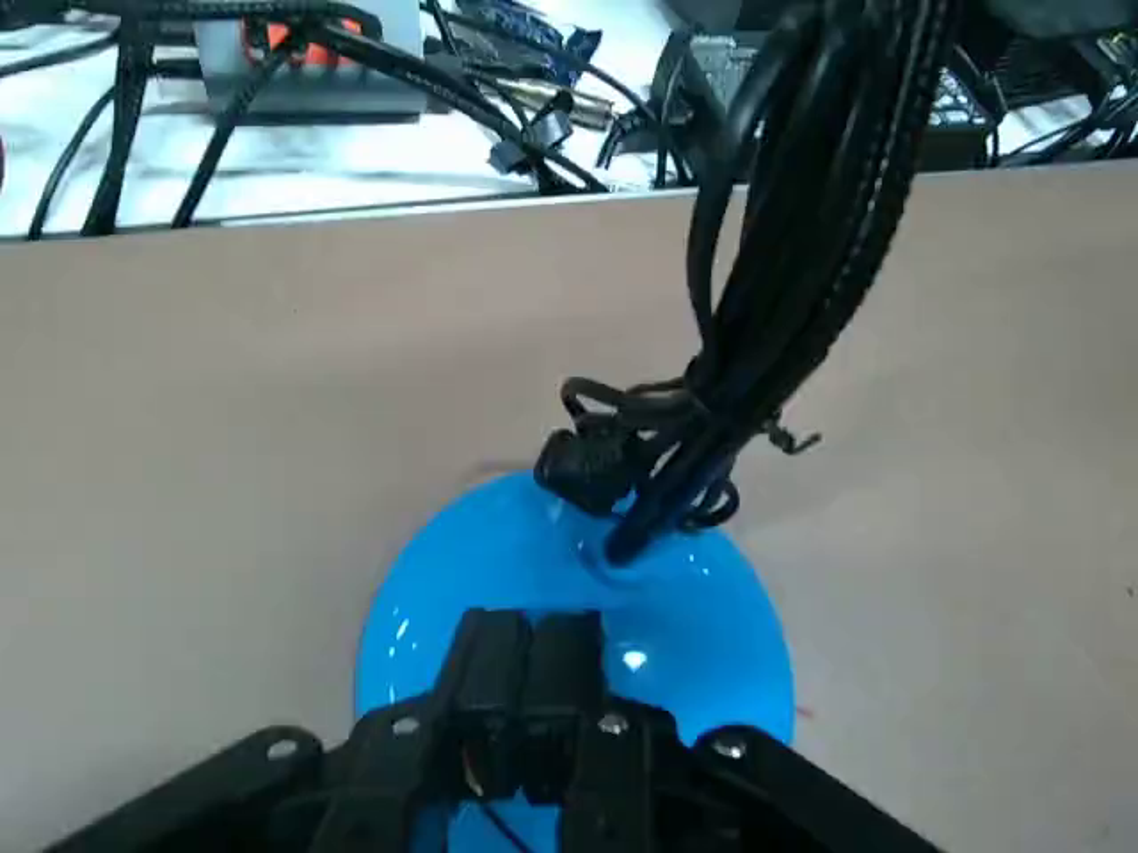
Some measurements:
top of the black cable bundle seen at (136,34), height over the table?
Its top is 0.050 metres up.
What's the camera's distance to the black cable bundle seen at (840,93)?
0.100 metres.
